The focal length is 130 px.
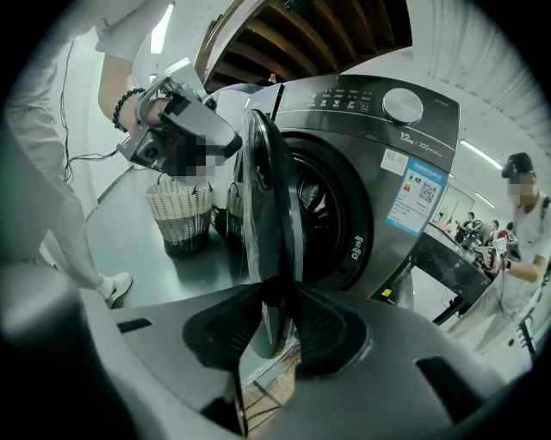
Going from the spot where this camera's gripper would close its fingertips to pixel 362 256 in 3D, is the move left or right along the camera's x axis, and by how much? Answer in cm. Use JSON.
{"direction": "right", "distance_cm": 17.4}

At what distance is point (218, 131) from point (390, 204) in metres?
0.250

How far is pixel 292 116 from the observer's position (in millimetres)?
259

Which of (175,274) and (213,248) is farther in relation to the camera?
(213,248)

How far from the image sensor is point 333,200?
255 mm

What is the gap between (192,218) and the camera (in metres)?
0.653

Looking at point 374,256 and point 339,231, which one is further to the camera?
point 339,231

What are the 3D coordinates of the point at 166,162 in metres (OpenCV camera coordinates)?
(-0.141, -0.070, 0.129)

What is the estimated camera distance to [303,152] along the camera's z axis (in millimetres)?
269

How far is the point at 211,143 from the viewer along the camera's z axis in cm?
9.7

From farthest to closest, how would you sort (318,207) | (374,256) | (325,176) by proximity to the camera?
(318,207) → (325,176) → (374,256)

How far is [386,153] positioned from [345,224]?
148 mm

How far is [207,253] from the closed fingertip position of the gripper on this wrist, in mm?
827

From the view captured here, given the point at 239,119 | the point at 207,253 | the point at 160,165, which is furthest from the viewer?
the point at 207,253

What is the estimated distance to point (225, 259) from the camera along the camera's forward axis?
760mm

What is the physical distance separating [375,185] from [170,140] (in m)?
0.301

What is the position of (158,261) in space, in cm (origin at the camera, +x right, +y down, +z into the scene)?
(-74.7, 27.7, 63.3)

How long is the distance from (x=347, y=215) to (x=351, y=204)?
24 millimetres

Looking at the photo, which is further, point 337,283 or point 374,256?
point 337,283

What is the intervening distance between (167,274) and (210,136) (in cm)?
85.2

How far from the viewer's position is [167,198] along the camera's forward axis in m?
0.523

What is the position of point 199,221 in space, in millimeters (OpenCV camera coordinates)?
(-459, 20, 702)

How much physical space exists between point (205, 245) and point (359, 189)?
92.1cm

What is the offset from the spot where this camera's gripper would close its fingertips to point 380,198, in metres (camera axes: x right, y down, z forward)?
(0.175, -0.086, 0.074)

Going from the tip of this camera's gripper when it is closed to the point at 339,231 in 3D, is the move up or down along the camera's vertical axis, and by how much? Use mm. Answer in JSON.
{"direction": "up", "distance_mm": 25}

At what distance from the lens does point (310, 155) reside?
10.22 inches

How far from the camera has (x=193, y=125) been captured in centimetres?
8.9
